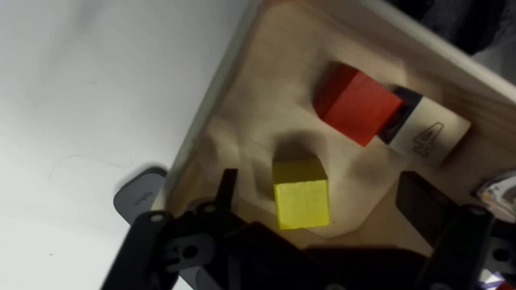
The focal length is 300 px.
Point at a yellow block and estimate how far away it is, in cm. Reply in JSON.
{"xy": [300, 177], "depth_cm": 16.3}
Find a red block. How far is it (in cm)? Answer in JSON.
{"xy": [355, 105], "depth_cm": 14.4}
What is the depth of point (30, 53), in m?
0.173
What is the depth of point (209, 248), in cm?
11.5
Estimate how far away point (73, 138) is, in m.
0.192
